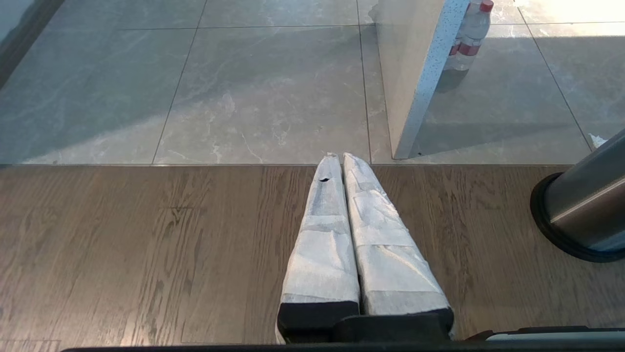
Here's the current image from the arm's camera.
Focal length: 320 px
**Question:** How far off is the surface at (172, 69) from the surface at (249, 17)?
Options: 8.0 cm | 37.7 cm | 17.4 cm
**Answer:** 37.7 cm

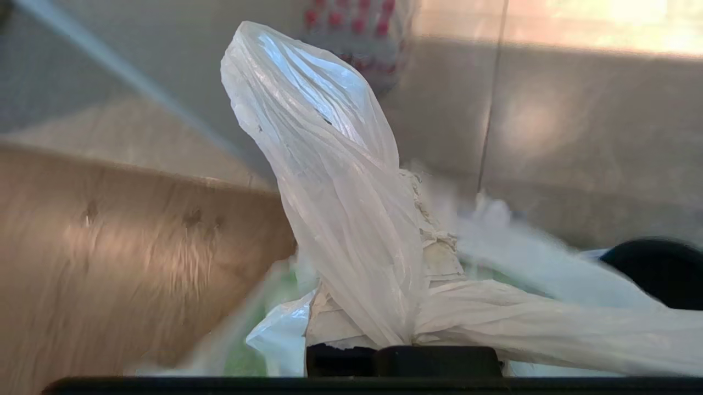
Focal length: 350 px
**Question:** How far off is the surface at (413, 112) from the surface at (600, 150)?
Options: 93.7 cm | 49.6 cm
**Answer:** 49.6 cm

